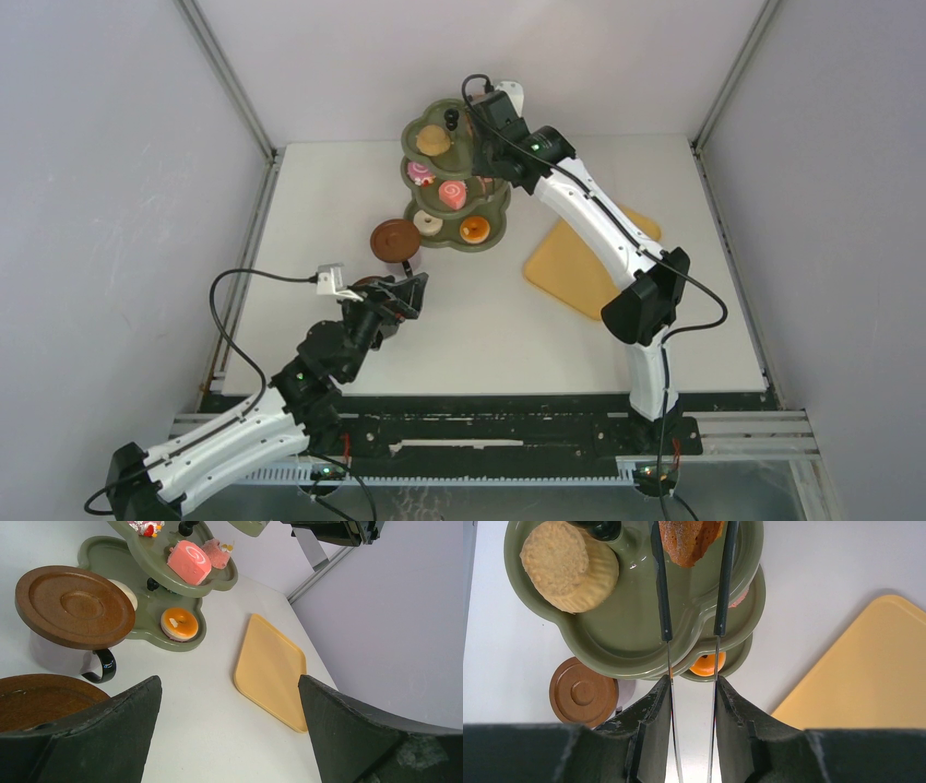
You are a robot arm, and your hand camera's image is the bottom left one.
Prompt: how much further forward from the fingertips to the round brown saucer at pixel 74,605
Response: 11.6 centimeters

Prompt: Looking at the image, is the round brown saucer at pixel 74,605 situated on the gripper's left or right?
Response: left

